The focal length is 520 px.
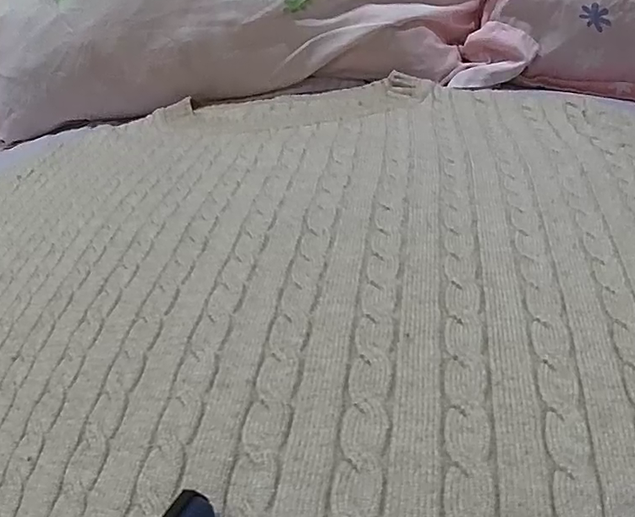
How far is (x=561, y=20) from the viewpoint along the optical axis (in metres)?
0.355

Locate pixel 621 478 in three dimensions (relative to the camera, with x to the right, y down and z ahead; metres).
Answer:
(0.070, 0.050, 0.099)

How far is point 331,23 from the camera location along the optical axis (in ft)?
1.284

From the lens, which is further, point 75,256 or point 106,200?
point 106,200

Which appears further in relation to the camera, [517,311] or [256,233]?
[256,233]

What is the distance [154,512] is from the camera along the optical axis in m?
0.113

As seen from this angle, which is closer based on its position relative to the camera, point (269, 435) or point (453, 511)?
point (453, 511)

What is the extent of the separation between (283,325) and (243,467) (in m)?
0.054

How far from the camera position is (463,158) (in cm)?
26.1

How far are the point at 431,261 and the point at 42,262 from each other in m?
0.191

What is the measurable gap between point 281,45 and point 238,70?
4.2 cm

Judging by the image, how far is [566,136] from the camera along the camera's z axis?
0.278 meters

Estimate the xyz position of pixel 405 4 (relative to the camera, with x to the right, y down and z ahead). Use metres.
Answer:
(0.060, -0.210, 0.387)

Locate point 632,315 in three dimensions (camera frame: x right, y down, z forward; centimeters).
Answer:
(10.0, 1.5, 14.4)

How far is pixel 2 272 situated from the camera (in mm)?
245

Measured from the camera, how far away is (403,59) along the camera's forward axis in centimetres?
39.2

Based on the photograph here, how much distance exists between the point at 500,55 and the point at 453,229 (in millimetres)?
258

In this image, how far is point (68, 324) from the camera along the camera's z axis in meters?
0.191

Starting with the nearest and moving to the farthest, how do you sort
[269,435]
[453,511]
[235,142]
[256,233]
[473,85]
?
1. [453,511]
2. [269,435]
3. [256,233]
4. [235,142]
5. [473,85]

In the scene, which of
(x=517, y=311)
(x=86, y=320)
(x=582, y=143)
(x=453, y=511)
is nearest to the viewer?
(x=453, y=511)

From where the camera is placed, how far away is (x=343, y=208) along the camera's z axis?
22.9 cm

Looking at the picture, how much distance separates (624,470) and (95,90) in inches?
19.66

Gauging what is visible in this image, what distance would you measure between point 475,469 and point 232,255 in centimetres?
13.3
